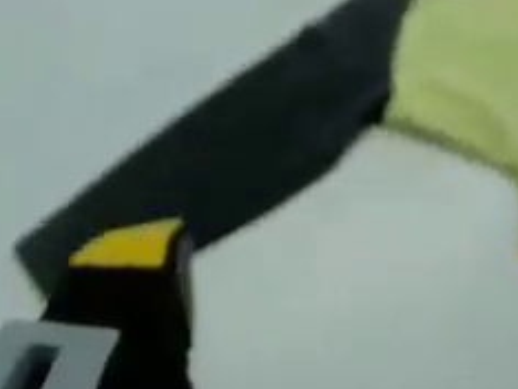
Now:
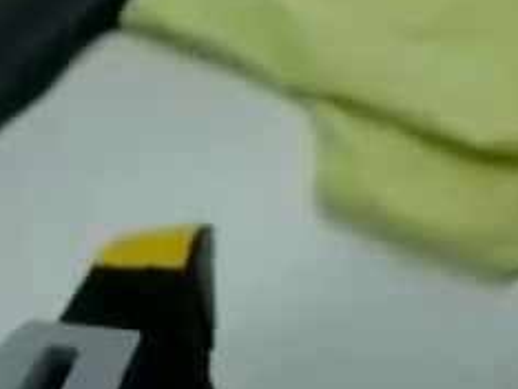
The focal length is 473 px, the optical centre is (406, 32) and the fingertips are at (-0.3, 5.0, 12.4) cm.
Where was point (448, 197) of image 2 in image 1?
out of view
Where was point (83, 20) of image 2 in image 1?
[355, 117]
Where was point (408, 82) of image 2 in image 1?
out of view
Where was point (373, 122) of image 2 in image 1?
out of view
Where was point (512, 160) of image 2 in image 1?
out of view
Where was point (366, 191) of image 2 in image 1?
out of view
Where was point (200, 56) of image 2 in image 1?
[439, 143]
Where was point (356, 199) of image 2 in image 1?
out of view
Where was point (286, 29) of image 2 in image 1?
[493, 125]
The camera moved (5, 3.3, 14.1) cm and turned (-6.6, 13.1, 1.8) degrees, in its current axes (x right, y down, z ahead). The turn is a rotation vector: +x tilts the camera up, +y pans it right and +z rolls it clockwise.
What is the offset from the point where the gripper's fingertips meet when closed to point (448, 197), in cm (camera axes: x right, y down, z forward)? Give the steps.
Match in image 1: out of view, so can't triangulate
Depth by eye ≈ 19.3 cm
Right of the camera ≈ 1.8 cm
Down from the camera ≈ 7.1 cm
Offset = (right, down, depth) − fingertips = (1.8, 7.1, 19.3) − (-0.3, 5.0, 12.4) = (2.1, 2.1, 6.9) cm
Between the fingers? no
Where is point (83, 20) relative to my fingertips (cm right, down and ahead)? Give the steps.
Match in image 1: (355, 117)
Lens distortion: too large to triangulate
Depth by eye ≈ 20.5 cm
Right of the camera ≈ -16.9 cm
Down from the camera ≈ -0.6 cm
Offset = (right, down, depth) − fingertips = (-16.9, -0.6, 20.5) − (-0.3, 5.0, 12.4) = (-16.6, -5.6, 8.1) cm
Between the fingers? no
